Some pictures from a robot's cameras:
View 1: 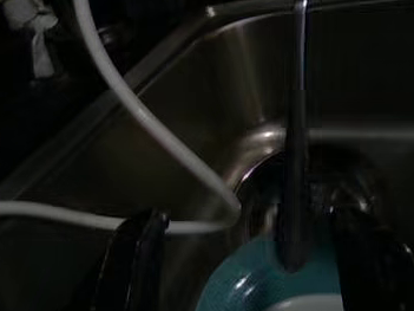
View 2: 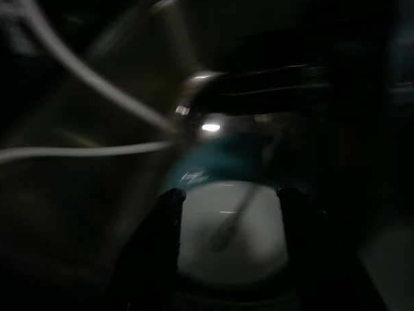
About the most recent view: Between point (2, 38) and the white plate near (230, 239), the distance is 15 inches.
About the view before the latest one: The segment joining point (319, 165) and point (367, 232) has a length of 17 inches.
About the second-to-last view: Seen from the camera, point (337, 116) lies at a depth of 25 inches.
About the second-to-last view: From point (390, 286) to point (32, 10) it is 18 inches.
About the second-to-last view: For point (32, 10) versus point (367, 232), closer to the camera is point (367, 232).
